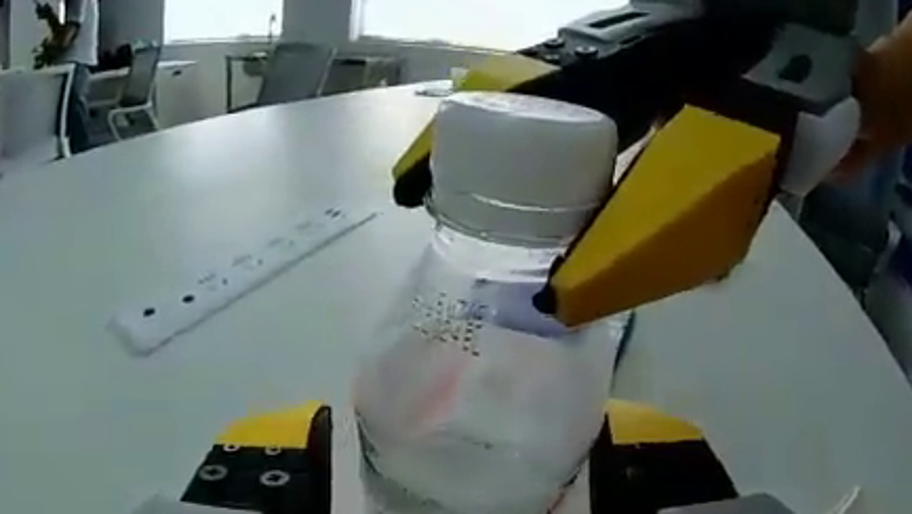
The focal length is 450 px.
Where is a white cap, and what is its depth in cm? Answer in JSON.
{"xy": [525, 152], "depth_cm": 6.7}
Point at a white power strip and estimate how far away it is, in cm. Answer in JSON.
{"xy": [228, 277], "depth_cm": 32.1}
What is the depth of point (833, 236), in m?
1.573
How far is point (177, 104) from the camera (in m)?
2.775
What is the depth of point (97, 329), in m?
0.228
